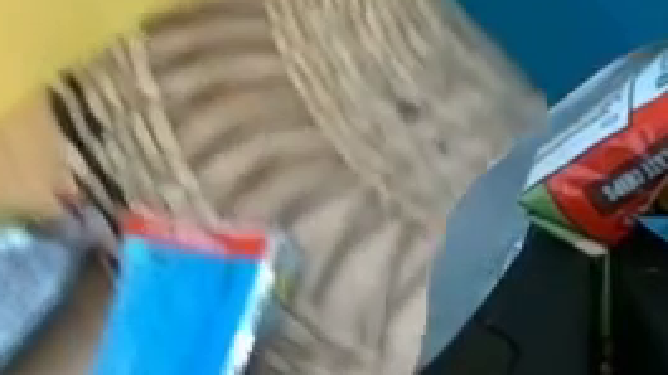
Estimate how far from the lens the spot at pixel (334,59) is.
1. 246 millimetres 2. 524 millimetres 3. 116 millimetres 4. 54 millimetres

1. 246 millimetres

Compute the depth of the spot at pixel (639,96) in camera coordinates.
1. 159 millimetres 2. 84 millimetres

2. 84 millimetres

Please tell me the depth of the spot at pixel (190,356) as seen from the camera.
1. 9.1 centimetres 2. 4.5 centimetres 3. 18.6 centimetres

3. 18.6 centimetres

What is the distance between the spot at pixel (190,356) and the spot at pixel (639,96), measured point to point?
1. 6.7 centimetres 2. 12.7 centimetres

2. 12.7 centimetres

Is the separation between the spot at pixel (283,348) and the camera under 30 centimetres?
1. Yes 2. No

1. Yes

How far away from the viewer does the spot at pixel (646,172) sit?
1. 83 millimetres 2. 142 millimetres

1. 83 millimetres

